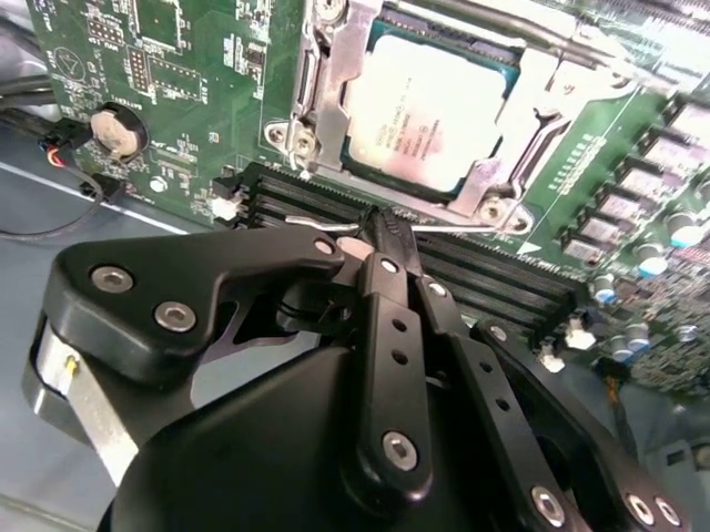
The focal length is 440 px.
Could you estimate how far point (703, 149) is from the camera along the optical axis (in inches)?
4.93

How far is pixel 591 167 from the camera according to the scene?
139mm

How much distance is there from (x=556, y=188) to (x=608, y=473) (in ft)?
0.305

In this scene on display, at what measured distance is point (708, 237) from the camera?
145mm

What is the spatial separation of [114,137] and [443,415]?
0.551 ft

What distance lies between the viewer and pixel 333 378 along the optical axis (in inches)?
3.24

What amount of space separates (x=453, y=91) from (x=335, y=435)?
3.96 inches

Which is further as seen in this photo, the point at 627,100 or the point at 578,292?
the point at 578,292

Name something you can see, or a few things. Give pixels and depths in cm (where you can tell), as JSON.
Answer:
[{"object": "round coin battery", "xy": [117, 132], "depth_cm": 17.5}, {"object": "thin metal lever", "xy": [323, 225]}, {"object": "socket", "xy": [334, 67], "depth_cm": 13.2}, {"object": "cpu", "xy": [427, 111], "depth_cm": 13.3}]

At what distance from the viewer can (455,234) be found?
0.569 ft

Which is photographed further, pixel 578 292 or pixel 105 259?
pixel 578 292

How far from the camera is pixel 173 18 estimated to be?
5.62 inches

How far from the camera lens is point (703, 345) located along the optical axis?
17.8 cm

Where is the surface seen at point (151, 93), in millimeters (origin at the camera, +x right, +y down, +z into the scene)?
(-77, -64, 166)

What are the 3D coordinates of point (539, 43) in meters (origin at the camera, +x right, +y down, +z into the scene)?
(0.050, -0.058, 0.116)

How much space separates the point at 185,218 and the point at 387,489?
0.595 feet

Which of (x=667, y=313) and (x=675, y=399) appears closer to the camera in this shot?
(x=667, y=313)

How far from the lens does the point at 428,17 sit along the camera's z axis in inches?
4.64
